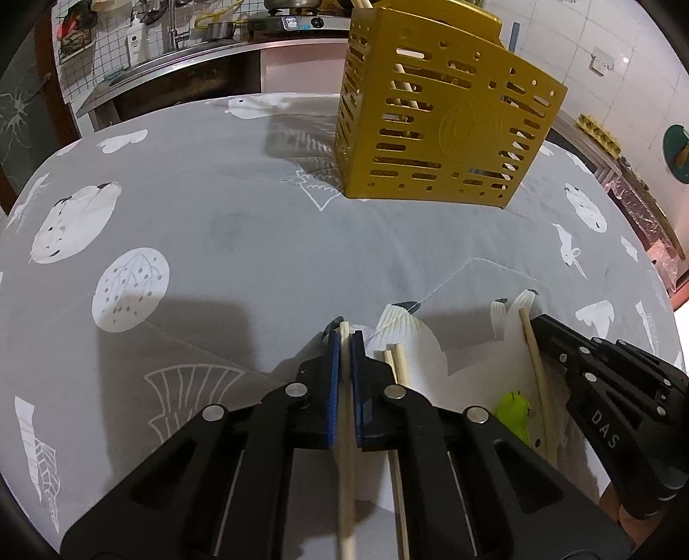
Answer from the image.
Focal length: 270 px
Is the spot at pixel column 245, row 106 out past 0.49 meters from the camera? Return a boolean.
=> False
Report the depth value at the spot at pixel column 551, row 170. Report lengths in m. Number only.
=> 0.281
Straight-line distance, the spot at pixel column 245, row 106 to the spot at pixel column 295, row 107, in m? Number only.
=> 0.057
